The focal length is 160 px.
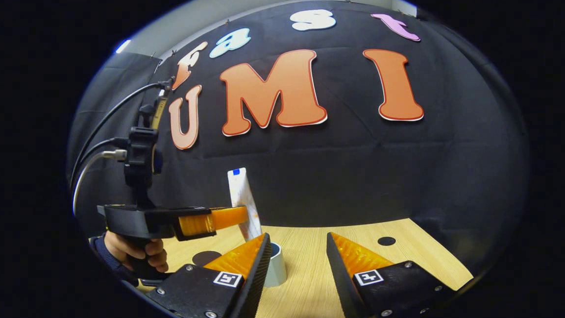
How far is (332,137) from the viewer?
1.434 feet

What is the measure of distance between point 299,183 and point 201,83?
63.5 centimetres

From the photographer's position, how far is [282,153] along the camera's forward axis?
0.489 m

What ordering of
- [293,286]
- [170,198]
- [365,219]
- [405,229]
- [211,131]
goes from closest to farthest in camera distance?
[293,286] < [405,229] < [365,219] < [211,131] < [170,198]

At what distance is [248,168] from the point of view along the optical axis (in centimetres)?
53.3

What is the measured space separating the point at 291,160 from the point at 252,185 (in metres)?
0.167

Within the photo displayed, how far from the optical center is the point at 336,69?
40.4 centimetres

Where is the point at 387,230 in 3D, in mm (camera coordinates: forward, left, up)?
(359, -311, -230)

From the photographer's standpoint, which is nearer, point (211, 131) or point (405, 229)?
point (405, 229)

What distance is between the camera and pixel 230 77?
52.0 centimetres

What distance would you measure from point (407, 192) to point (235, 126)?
609 mm

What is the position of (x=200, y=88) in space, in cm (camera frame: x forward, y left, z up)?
(58.0, 35.7, 36.2)

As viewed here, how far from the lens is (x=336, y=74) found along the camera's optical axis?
1.331 feet

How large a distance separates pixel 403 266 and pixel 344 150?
40.8 cm

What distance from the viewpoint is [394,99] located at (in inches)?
14.07

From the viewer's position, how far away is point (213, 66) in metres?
0.553

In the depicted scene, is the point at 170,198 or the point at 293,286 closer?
the point at 293,286

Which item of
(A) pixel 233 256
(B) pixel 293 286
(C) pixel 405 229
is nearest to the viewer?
(A) pixel 233 256

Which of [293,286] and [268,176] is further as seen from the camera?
[268,176]

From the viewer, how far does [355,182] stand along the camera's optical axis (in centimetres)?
43.0

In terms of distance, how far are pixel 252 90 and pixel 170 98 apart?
22.29 inches

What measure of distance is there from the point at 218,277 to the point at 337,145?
439 millimetres

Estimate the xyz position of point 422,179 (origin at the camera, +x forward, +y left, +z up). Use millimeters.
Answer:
(352, -426, -53)
